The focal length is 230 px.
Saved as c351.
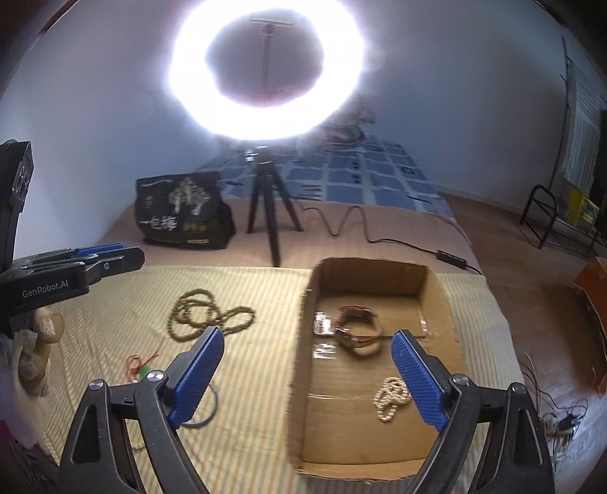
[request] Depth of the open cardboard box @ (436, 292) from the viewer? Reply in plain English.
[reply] The open cardboard box @ (436, 292) is at a depth of 27.7 centimeters.
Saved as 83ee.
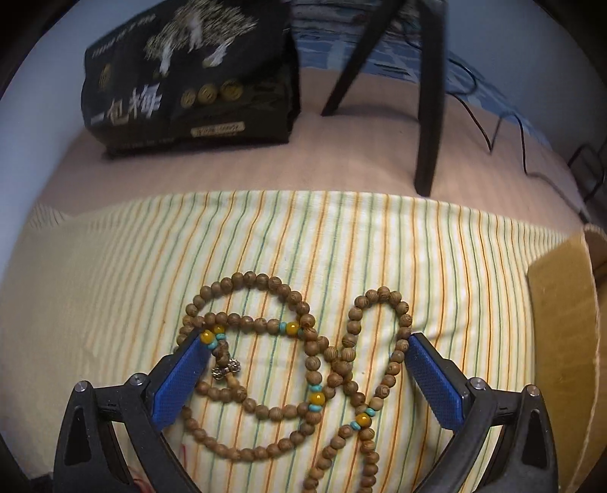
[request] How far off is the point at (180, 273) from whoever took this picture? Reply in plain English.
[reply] The distance from the camera to the point at (180, 273) is 11.8 centimeters.
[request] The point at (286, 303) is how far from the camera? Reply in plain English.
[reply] The z-distance from the camera to the point at (286, 303) is 11.0 centimeters.
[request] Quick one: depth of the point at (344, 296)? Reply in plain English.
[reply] Relative to the camera, the point at (344, 296) sits at a depth of 11.1 centimeters.
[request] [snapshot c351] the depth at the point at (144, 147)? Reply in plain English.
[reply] The range from the camera to the point at (144, 147) is 59.7 centimeters.
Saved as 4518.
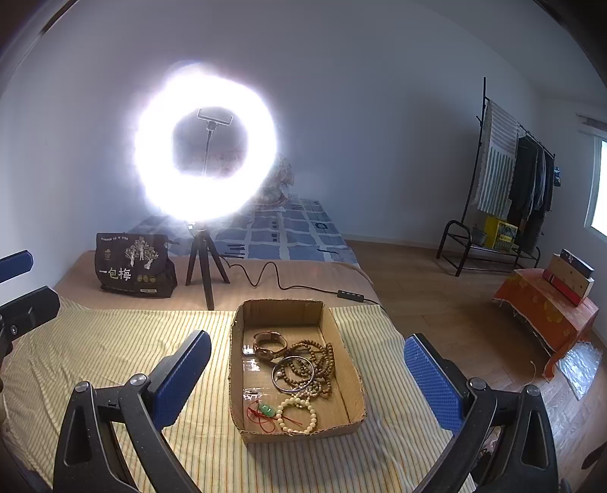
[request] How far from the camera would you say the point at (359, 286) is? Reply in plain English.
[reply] Judging by eye, the point at (359, 286) is 66.3 centimeters from the camera.
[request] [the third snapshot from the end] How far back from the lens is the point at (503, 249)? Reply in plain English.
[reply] From where the picture was taken, the point at (503, 249) is about 99.2 centimeters away.
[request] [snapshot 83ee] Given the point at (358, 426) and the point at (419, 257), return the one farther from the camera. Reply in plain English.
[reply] Comparing the point at (419, 257) and the point at (358, 426), the more distant object is the point at (419, 257).
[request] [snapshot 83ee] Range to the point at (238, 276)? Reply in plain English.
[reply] The distance between the lens and the point at (238, 276) is 11.3 centimeters.
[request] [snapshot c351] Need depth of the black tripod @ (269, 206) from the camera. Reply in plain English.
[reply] The black tripod @ (269, 206) lies at roughly 38.3 centimeters from the camera.
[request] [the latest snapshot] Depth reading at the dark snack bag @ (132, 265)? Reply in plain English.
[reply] Seen from the camera, the dark snack bag @ (132, 265) lies at a depth of 45.6 centimeters.
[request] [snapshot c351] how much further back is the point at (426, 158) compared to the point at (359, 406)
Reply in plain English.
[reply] The distance from the camera to the point at (426, 158) minus the distance to the point at (359, 406) comes out to 116.8 centimeters.
